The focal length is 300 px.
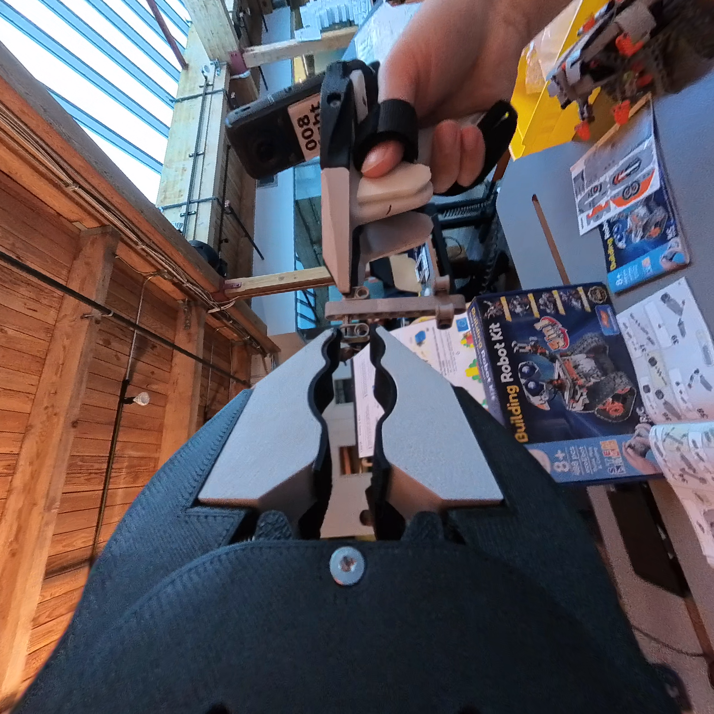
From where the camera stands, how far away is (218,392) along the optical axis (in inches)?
167.35

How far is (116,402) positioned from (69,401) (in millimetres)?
692

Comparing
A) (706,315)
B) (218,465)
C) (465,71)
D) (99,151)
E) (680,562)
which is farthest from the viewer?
(99,151)

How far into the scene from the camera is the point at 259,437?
0.078 meters

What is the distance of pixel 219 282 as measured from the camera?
140.56 inches

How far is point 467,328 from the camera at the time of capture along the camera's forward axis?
25.85 inches

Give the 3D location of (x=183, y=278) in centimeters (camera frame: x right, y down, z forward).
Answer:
(-181.9, -82.4, 314.0)

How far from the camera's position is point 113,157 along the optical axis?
4.039m

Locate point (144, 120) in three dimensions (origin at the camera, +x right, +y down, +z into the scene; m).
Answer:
(-3.261, -3.626, 4.596)

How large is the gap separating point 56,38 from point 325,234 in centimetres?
671.6

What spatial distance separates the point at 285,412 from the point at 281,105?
9.06 inches

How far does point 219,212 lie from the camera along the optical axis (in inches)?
191.84

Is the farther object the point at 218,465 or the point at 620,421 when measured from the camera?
the point at 620,421

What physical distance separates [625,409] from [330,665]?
0.599 meters

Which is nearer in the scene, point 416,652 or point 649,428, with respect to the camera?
point 416,652

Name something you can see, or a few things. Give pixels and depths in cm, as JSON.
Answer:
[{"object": "beam", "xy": [394, 307], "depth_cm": 15.1}, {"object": "built robot model", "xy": [602, 50], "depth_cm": 31.7}, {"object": "robot kit box", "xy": [560, 367], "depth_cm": 48.8}]

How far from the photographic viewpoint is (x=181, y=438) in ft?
10.092

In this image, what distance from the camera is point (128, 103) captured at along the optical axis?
4.414m
